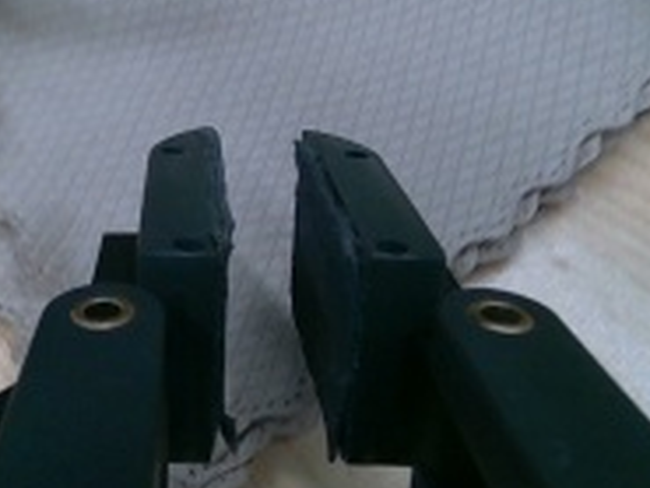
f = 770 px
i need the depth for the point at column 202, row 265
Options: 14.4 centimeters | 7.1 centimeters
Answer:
7.1 centimeters
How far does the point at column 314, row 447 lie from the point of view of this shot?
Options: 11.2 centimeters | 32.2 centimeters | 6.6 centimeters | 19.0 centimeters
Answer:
11.2 centimeters
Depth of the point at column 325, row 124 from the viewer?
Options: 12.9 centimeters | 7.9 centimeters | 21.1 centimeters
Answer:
12.9 centimeters
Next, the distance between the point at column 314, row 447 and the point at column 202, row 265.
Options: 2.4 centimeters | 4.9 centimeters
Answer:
4.9 centimeters
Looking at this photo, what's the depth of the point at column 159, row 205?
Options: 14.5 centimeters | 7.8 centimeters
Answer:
7.8 centimeters
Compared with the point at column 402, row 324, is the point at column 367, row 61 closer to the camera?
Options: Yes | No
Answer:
No
